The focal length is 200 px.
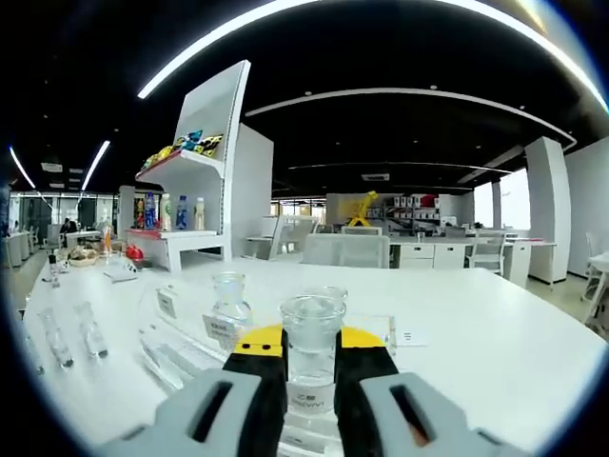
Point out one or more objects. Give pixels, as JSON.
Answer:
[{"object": "clear tiered rack", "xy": [181, 347]}, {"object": "clear glass bottle", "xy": [311, 357]}]

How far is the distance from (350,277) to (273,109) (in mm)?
3091

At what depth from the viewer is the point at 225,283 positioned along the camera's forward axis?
0.195 m

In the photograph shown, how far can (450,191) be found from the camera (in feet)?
16.862

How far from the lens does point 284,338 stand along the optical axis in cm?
9.4

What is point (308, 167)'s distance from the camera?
5192 millimetres

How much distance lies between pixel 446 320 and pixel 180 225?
133.3 cm

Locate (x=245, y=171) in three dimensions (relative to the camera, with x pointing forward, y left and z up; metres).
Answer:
(3.001, 1.068, 0.928)

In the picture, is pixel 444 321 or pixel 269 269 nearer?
pixel 444 321

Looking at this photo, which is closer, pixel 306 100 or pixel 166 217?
pixel 166 217

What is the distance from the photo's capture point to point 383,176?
521.0 centimetres

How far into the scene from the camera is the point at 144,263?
67.1 centimetres

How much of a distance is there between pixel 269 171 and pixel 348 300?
348.9 cm

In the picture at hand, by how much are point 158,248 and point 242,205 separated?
2.300 m

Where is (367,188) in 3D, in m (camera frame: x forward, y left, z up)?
(5.546, -1.581, 1.201)

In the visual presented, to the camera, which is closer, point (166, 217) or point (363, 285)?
point (363, 285)

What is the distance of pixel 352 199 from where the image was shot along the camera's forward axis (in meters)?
5.481

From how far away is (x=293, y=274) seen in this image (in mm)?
809
